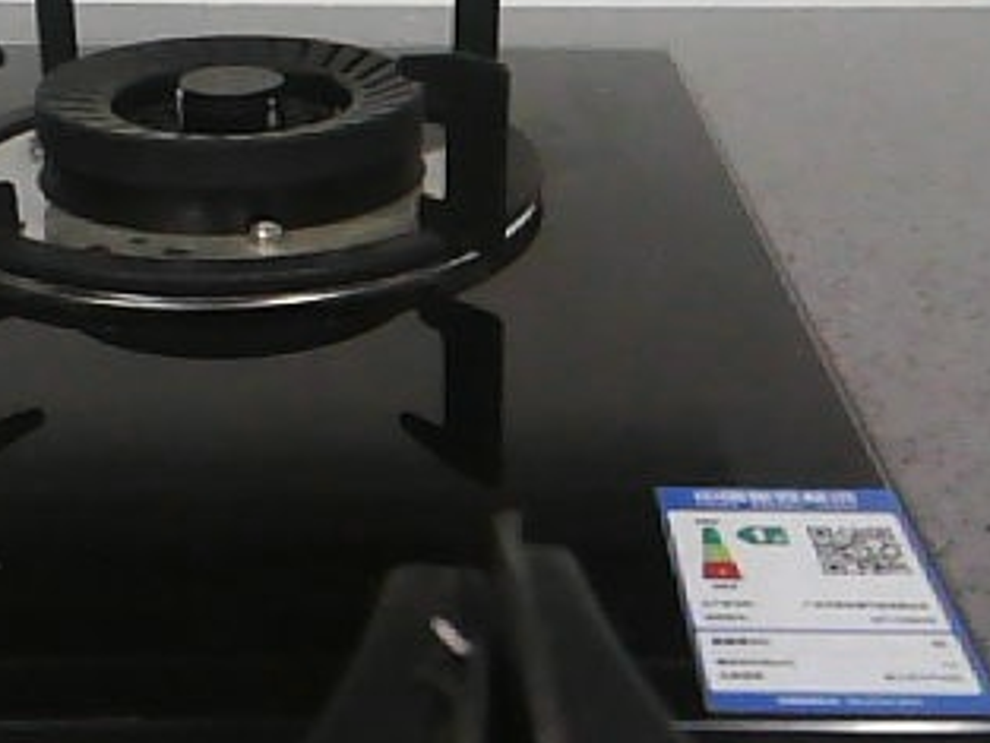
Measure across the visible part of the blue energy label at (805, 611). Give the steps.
Physical size: about 4.7 cm
Edges: (681, 611), (959, 611)
Size in pixels = 959 - 681 = 278 px
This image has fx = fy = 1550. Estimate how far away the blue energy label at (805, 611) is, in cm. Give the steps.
Depth = focal length * physical size / size in pixels = 1550 * 4.7 / 278 = 26.2 cm
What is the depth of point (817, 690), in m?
0.24
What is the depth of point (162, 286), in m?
0.37
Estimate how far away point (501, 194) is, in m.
0.39
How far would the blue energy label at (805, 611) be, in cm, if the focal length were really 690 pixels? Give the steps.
Depth = focal length * physical size / size in pixels = 690 * 4.7 / 278 = 11.7 cm
